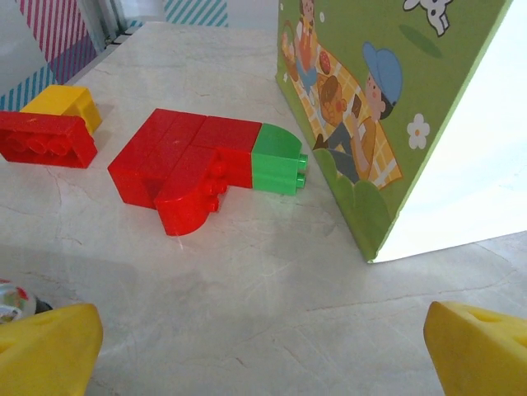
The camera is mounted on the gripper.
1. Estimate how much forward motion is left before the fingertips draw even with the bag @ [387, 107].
7.6 centimetres.
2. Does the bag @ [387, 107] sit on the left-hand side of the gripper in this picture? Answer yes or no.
No.
